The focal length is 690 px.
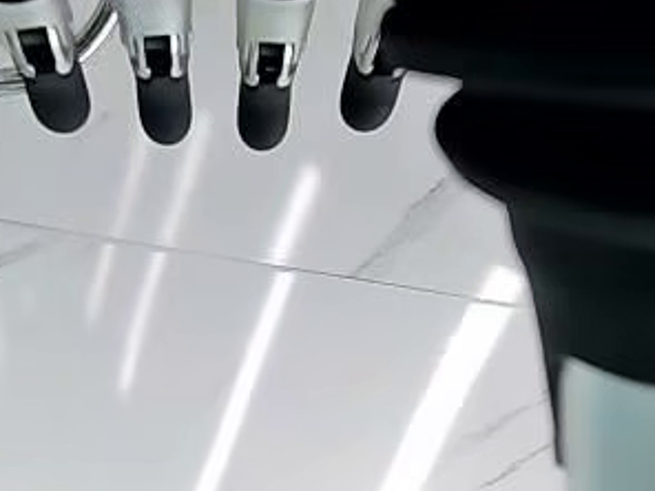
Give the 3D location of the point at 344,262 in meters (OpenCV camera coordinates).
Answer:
(0.017, 0.020, 0.795)

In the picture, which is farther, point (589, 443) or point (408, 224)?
point (408, 224)

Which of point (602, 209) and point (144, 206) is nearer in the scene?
point (602, 209)

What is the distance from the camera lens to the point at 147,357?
726 millimetres

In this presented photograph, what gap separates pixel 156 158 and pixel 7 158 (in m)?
0.133

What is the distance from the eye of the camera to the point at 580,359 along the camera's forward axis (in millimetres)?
77

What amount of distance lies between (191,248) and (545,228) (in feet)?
2.152

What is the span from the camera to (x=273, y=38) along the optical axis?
157 mm

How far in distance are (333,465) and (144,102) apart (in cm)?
80.6

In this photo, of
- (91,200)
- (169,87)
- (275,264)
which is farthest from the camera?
(275,264)

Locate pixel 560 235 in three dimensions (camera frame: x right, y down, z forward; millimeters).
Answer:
(21, -1, 65)

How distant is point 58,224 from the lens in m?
0.636

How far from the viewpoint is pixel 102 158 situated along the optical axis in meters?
0.632

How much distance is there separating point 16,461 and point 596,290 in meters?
0.767

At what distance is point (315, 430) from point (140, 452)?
0.743 feet

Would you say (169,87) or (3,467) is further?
(3,467)

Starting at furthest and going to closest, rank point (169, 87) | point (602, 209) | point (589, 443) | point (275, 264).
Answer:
1. point (275, 264)
2. point (169, 87)
3. point (589, 443)
4. point (602, 209)

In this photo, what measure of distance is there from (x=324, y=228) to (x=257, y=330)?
0.139 m

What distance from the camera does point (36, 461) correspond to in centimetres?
71.3

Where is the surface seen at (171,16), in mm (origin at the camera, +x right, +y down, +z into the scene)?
(-35, -51, 154)

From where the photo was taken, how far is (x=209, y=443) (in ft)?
2.642

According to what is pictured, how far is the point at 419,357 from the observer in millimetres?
908

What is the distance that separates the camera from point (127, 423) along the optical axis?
74.4 cm
